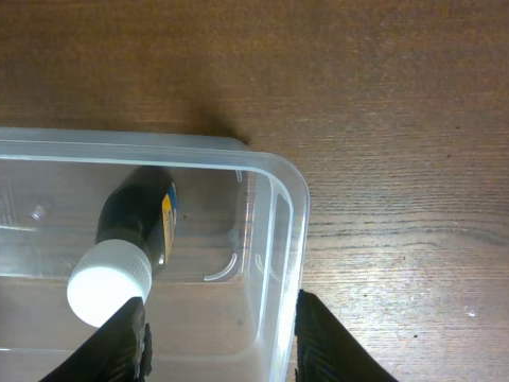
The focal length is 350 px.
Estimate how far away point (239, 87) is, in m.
0.216
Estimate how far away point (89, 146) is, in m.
0.136
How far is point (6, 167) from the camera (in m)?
0.236
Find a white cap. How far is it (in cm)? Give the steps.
Location: (109, 279)
Endpoints: (69, 302), (147, 257)
Apparent size = sqrt((147 - 69)^2 + (302 - 257)^2) = 90 px
Real size: about 3.5 cm
Distance from the camera = focal length * real size / apparent size = 350 * 3.5 / 90 = 13.6 cm
